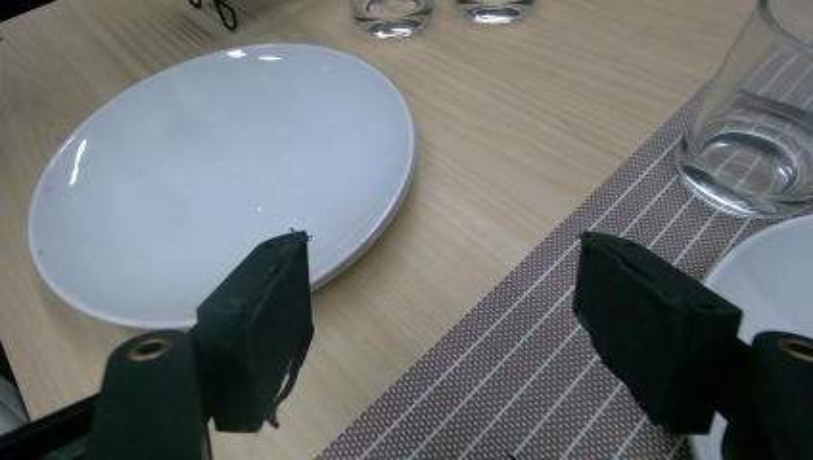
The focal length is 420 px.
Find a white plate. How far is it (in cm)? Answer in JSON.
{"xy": [219, 173], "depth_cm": 24.3}
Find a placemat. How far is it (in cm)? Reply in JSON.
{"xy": [537, 367], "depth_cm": 17.2}
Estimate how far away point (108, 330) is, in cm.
19.5
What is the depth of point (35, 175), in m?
0.26
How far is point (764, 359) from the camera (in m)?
0.06
